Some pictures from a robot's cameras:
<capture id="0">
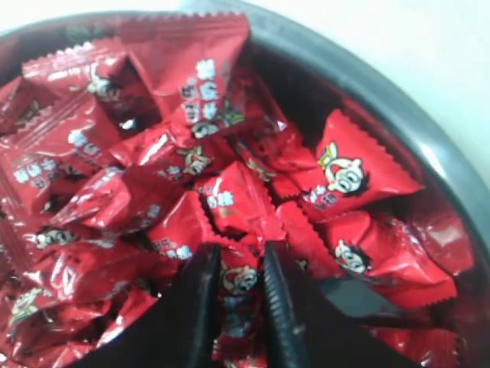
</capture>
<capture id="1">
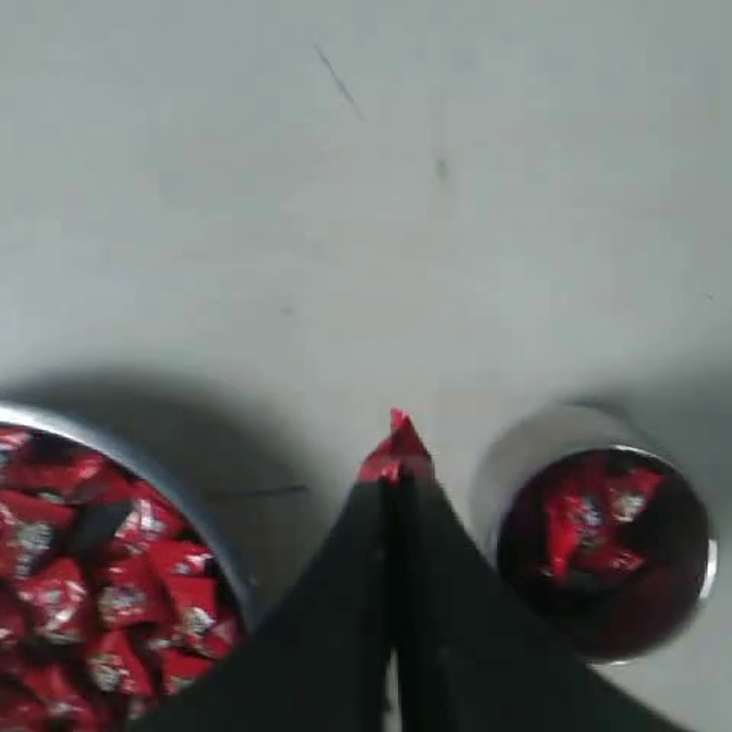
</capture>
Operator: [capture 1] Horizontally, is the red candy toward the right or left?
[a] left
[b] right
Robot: [a] left
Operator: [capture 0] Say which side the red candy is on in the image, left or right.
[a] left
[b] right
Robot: [b] right
